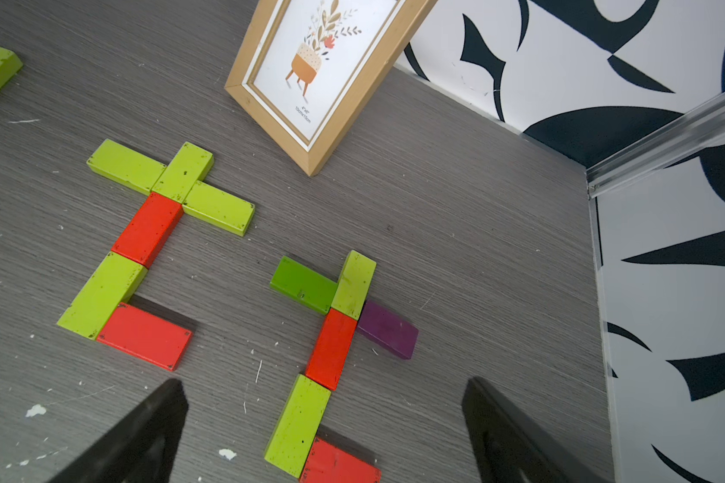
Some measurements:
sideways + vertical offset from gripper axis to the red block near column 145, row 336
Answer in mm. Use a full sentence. To center the red block near column 145, row 336 on the tool axis, the gripper moves 145 mm left and 83 mm down.
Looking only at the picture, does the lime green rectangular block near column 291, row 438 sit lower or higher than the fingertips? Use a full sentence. In the picture, the lime green rectangular block near column 291, row 438 appears lower than the fingertips.
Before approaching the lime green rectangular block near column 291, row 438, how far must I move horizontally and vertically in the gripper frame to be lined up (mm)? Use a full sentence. The alignment correction needed for the lime green rectangular block near column 291, row 438 in the tool frame is 31 mm left and 149 mm down.
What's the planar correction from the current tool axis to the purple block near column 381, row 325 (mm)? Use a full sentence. The alignment correction needed for the purple block near column 381, row 325 in the gripper's own frame is 46 mm right and 113 mm down.
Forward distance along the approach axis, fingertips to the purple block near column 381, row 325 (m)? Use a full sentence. Moving straight along its axis, the tool tip reaches the level of the purple block near column 381, row 325 after 0.144 m.
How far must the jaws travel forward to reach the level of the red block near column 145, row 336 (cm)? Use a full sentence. The red block near column 145, row 336 lies ahead of the gripper tips, along the gripper axis, by 10.1 cm.
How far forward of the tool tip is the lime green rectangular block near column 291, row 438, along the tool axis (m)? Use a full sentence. The approach-axis offset between the TCP and the lime green rectangular block near column 291, row 438 is 0.069 m.
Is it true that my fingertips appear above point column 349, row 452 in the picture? Yes.
